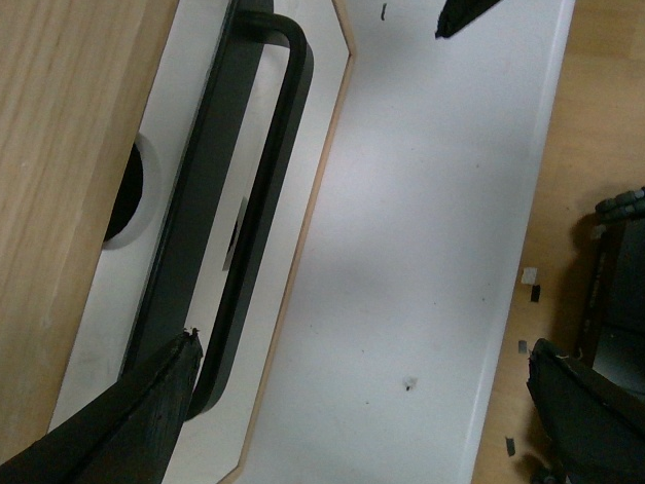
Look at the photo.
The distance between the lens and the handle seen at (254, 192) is 16.7 cm.
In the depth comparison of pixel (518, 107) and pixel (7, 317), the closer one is pixel (7, 317).
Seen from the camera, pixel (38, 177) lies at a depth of 11.5 cm.
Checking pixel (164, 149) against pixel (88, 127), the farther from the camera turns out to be pixel (164, 149).
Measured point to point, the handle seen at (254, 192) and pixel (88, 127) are 6.4 cm apart.
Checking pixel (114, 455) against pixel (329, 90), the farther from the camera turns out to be pixel (329, 90).
